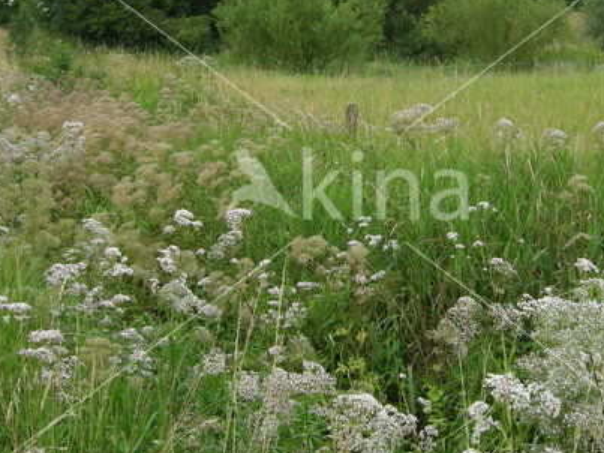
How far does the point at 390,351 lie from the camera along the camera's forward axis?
3.71 m

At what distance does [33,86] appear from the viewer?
9823 mm

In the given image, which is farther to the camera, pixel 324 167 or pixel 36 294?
pixel 324 167

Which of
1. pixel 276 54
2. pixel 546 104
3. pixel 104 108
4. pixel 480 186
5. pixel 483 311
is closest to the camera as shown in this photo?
pixel 483 311

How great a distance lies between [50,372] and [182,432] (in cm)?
53

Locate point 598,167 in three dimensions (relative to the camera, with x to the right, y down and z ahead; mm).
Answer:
(2126, -422, 4898)

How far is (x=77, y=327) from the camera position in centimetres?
319

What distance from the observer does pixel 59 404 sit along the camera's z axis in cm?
269

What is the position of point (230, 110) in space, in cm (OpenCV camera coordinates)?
(-83, -134, 813)

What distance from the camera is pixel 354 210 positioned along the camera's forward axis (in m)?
4.59

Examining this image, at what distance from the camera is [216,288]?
368cm

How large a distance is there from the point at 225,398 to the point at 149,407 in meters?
0.30

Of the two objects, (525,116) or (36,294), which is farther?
(525,116)

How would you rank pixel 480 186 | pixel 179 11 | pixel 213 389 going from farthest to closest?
pixel 179 11 → pixel 480 186 → pixel 213 389

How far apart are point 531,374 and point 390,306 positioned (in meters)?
1.27

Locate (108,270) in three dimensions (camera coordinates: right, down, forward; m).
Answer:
(-0.98, 0.22, 3.67)

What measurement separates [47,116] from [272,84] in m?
4.54

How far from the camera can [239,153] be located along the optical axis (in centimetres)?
562

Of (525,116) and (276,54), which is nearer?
(525,116)

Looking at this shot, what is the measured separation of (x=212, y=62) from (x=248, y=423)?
13.3 metres

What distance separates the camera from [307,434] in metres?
2.75

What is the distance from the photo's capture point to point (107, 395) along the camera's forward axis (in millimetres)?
2806

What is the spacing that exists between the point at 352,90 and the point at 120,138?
17.6 feet
